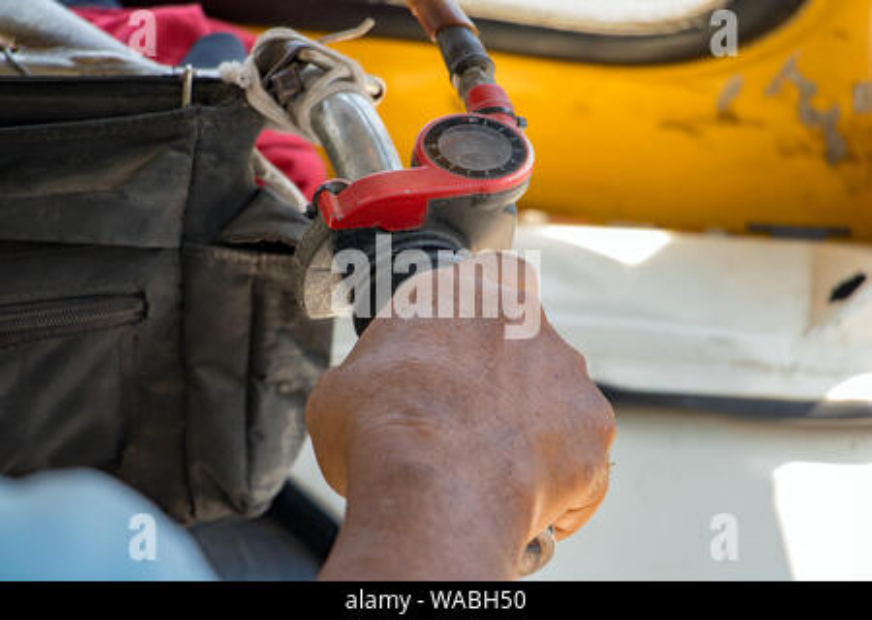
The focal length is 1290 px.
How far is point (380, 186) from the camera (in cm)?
38.7
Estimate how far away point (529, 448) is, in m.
0.319
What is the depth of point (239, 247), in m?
0.512
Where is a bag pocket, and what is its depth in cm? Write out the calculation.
Position in the image: (245, 376)
Edges: (241, 514), (249, 250)
Apparent span = sqrt((249 - 241)^2 + (514 - 250)^2) = 264 px
Real span ≈ 11.0 cm
Distance from the camera = focal length * real span / apparent span = 1290 * 11.0 / 264 = 53.8 cm
